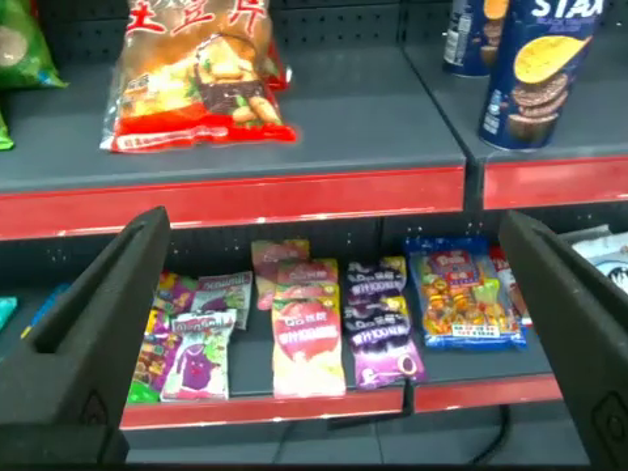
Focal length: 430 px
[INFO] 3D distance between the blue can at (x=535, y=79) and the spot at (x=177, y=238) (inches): 26
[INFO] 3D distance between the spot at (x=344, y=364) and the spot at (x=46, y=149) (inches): 20
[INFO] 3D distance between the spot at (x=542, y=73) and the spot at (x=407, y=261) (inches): 19
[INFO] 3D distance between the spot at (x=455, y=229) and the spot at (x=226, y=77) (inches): 23
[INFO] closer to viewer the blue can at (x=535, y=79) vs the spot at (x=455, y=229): blue can at (x=535, y=79)
